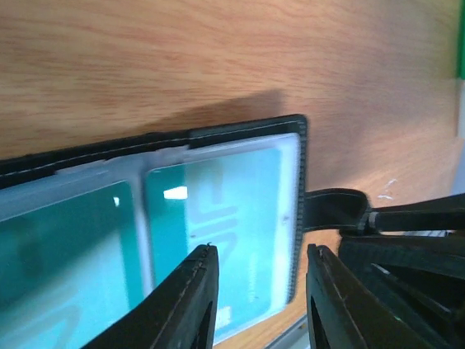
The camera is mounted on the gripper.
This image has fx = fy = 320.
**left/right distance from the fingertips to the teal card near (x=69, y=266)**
Left 5.3 cm.

